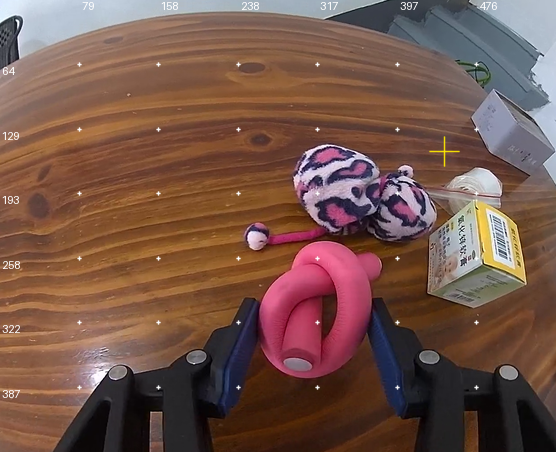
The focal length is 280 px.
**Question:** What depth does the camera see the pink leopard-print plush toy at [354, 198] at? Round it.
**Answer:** around 13 cm

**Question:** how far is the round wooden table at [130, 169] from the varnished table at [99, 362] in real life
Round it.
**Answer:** around 12 cm

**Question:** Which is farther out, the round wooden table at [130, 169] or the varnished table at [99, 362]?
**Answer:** the round wooden table

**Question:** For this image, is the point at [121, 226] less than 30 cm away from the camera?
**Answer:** yes

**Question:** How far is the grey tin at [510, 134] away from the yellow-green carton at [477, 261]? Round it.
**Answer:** around 24 cm

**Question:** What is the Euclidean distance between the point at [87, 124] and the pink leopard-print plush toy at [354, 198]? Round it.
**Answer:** around 22 cm

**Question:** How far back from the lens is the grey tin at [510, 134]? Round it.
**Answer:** around 23 cm

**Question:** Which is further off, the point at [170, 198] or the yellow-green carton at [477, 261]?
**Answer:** the point at [170, 198]

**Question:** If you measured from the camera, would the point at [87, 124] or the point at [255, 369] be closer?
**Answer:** the point at [255, 369]

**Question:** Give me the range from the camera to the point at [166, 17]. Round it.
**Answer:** around 31 cm

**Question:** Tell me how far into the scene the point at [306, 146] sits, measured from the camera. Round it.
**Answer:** around 20 cm

